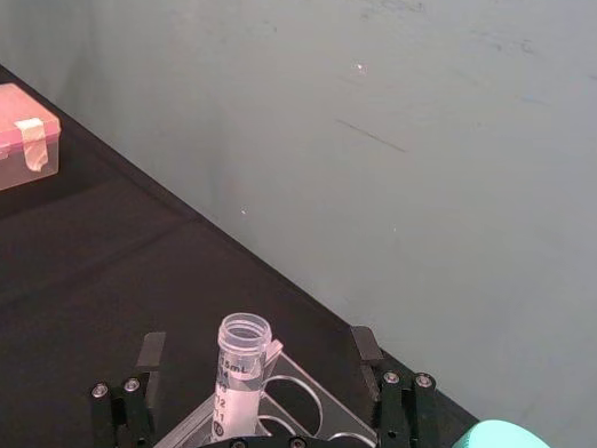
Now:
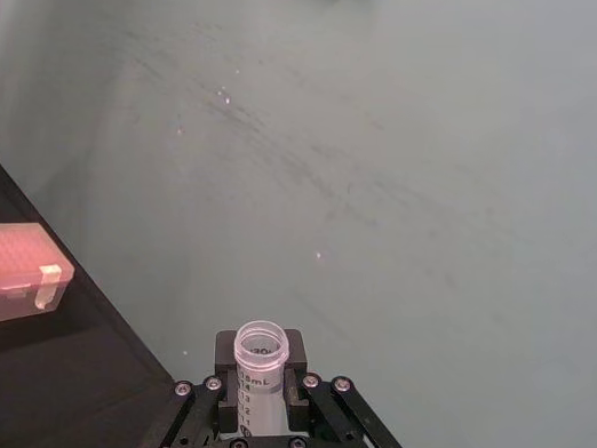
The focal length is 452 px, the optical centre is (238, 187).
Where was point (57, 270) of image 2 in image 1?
[38, 123]
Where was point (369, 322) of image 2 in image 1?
[432, 127]
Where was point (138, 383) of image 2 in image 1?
[165, 227]
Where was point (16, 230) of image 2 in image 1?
out of view
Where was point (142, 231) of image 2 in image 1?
[168, 100]
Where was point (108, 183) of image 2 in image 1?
[120, 59]
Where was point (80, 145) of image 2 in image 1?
[82, 28]
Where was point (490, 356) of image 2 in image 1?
[589, 125]
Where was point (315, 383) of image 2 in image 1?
on the gripper
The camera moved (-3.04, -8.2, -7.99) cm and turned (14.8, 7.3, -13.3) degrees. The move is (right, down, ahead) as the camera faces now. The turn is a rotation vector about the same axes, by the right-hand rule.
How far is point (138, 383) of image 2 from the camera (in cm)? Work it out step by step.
Same point in image 1: (165, 227)
Lens distortion: small
With the camera's turn undone = (165, 227) rotated by (-14.8, -7.3, 13.3) degrees = (77, 325)
Shift in x = 77 - 138 = -61 px
Pixels from centre = 77 - 238 = -161 px
Depth = (focal length * move right - pixels from centre * move ahead) / shift = (452 * (-3.04) - (-161) * (-7.99)) / (-61) = (-1374.08 - 1286.39) / (-61) = -2660.47 / (-61) = 43.6 cm
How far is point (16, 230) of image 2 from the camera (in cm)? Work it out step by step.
Same point in image 1: out of view, so can't triangulate
Depth ~ 45.6 cm
